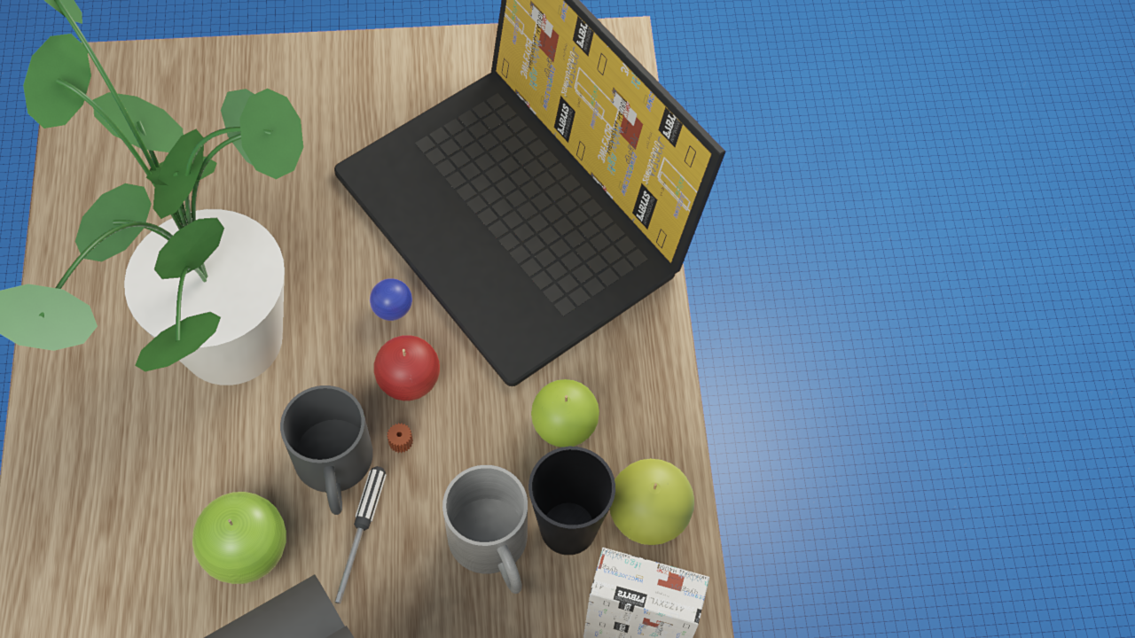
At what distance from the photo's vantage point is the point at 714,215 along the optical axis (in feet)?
7.566

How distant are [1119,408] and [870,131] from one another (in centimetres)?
61.9

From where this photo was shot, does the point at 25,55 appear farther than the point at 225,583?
Yes

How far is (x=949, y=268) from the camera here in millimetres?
2273

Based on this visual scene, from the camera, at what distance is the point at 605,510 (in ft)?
3.962

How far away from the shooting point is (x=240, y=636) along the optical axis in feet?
3.437

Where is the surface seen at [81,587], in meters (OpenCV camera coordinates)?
(-0.449, 0.248, 1.279)

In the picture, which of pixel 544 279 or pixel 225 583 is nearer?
pixel 225 583

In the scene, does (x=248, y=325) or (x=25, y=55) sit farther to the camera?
(x=25, y=55)

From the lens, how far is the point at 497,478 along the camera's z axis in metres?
1.273

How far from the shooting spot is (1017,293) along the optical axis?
2255mm

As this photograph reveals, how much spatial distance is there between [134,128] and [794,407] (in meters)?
1.289

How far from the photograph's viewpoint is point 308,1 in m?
2.487

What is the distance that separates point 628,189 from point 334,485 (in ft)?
1.410

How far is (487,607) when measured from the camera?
1.281 metres

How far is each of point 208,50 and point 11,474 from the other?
1.724ft

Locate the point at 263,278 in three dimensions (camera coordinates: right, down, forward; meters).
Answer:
(-0.281, -0.037, 1.282)
